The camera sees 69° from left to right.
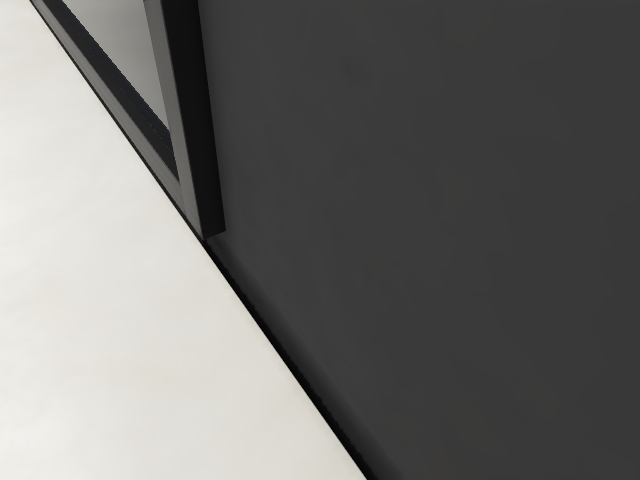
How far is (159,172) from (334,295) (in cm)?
45.3

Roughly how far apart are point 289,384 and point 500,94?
488 millimetres

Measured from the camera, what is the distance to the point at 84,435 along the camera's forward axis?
0.559 meters

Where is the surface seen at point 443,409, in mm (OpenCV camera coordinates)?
(106, 146, 398)

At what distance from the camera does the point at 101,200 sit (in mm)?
845

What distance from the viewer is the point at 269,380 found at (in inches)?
24.49

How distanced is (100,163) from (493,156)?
0.858 metres

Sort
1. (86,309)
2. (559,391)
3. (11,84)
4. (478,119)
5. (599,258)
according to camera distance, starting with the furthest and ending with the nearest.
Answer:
(11,84) > (86,309) > (559,391) > (478,119) > (599,258)

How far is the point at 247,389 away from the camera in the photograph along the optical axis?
0.611m

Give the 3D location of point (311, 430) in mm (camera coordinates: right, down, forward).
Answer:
(-11, 239, 579)

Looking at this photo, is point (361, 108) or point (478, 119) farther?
point (361, 108)

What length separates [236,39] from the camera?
0.451 m

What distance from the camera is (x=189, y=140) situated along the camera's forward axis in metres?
0.593

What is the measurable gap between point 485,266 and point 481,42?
0.431ft

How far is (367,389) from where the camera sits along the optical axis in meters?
0.517

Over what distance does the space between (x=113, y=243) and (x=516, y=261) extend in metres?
0.684

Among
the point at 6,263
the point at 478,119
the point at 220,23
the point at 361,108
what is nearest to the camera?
the point at 478,119

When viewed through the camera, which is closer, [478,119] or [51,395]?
[478,119]

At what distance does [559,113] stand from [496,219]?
7.2 centimetres

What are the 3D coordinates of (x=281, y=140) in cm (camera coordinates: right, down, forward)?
(-3.8, -9.8, 45.5)

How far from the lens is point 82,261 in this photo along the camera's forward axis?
2.441ft

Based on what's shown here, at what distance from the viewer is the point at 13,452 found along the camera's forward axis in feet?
1.774

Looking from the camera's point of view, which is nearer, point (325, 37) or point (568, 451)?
point (568, 451)
